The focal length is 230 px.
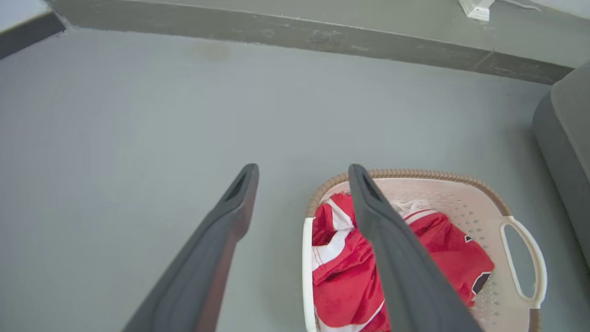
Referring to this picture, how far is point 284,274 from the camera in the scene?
35.2 cm

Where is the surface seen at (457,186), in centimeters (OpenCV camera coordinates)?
(22.8, 2.8, 31.2)

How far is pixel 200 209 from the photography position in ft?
1.20

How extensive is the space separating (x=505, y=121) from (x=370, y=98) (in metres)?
0.36

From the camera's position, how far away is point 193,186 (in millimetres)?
378

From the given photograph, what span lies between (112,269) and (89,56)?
43.1 cm

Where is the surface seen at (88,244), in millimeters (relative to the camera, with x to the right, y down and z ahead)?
(-309, 118, 325)

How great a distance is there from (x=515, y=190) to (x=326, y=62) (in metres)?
0.50

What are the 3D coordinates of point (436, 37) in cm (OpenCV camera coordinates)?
(33.1, -30.1, 50.2)

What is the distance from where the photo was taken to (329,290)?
0.964ft

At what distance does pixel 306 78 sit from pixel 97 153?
1.384 ft

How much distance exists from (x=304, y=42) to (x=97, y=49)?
447 mm

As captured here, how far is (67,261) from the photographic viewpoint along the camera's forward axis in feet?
1.03

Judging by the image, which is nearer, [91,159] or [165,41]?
[91,159]

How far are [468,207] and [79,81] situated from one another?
72.6 centimetres

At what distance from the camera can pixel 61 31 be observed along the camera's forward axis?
0.45 metres

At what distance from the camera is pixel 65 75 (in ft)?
1.37

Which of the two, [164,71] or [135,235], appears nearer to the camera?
[135,235]

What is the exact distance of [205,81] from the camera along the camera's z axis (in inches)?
17.91

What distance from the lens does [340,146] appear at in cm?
44.4

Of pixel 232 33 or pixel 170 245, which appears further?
pixel 232 33
